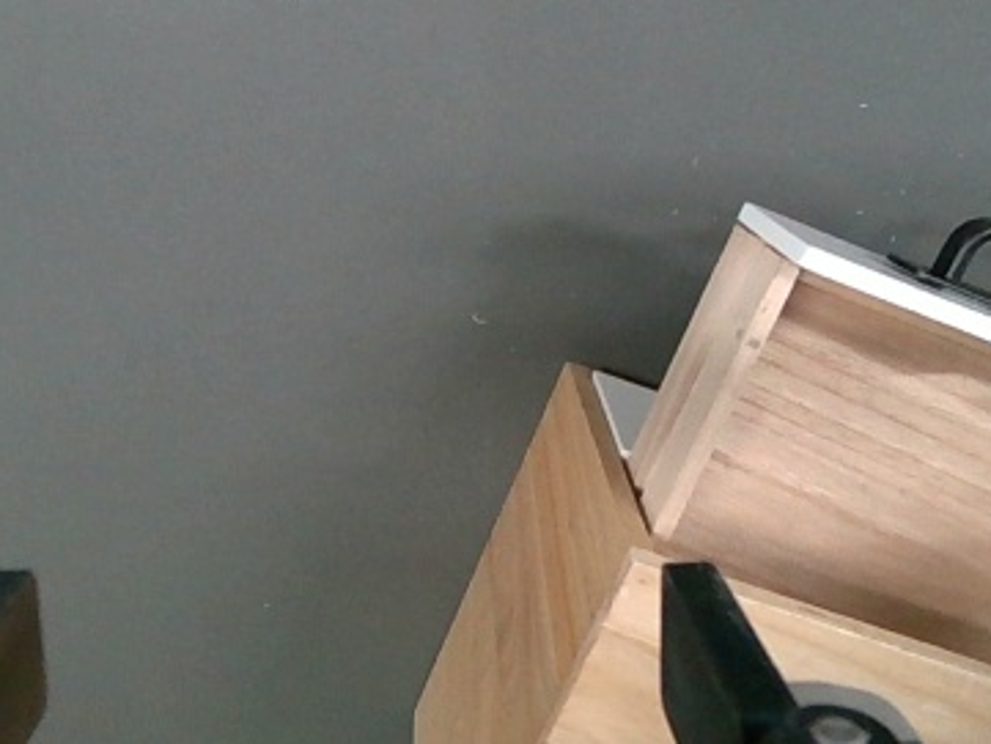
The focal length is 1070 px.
Q: in the tool frame, how should the end effector translate to align with the black handle?
Answer:
Go 23.1 cm right and 3.2 cm up.
What advance is still needed to bring the fingertips level with the black handle?
Answer:
Approx. 27.7 cm.
